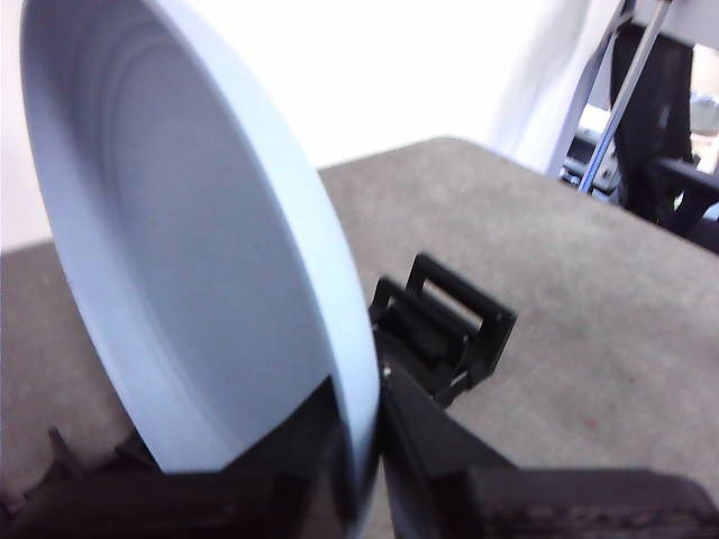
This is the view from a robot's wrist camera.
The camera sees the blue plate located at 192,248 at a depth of 7 inches.
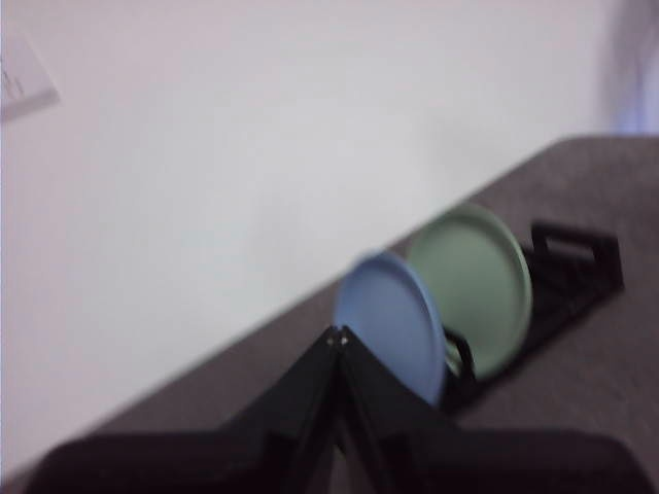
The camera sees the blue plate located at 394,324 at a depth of 20 inches.
